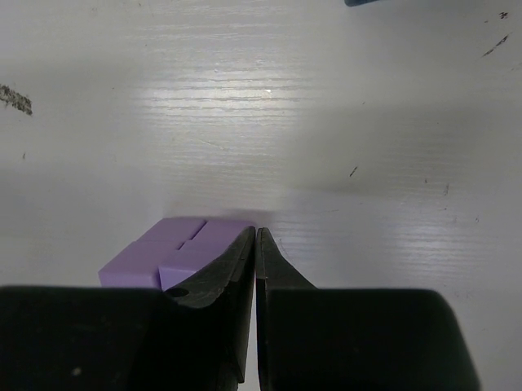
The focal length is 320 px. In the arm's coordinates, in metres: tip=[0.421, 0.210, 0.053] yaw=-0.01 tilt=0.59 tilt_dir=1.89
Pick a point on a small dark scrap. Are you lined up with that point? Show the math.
Small dark scrap: pixel (20, 102)
Going straight down, the gripper lands at: (271, 208)
Gap right in the image: about -0.152 m
Gap up in the image: about 0.057 m
Image right, in the arm's axes = (cos(yaw), sin(yaw)) = (cos(-0.01), sin(-0.01)) = (1.000, -0.010)
Image up, in the arm's axes = (-sin(yaw), cos(yaw)) = (0.010, 1.000)
Move = gap right * image right + gap up * image up = -0.152 * (1.000, -0.010) + 0.057 * (0.010, 1.000) = (-0.151, 0.059) m
Goal = tip + move = (0.421, 0.210) + (-0.151, 0.059) = (0.270, 0.269) m
Length of the move = sqrt((-0.151)^2 + 0.059^2) = 0.162 m
Lined up (within 0.02 m)? 0.162 >= 0.02, so no
